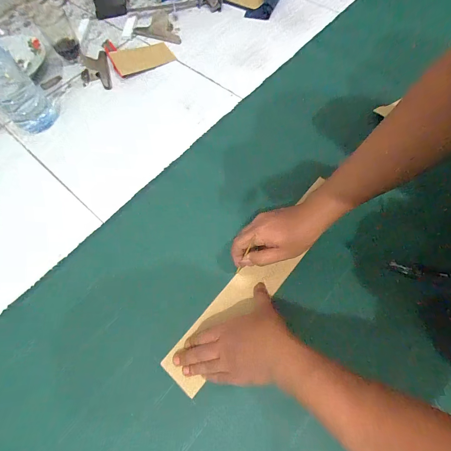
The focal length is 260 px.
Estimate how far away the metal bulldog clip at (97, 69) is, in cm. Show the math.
Endpoints: (104, 51), (104, 88)
Actual span ~ 8.8 cm
Span in the image = 88 - 51 = 37 px
Distance = focal length * actual span / span in the image = 260 * 8.8 / 37 = 61.8 cm
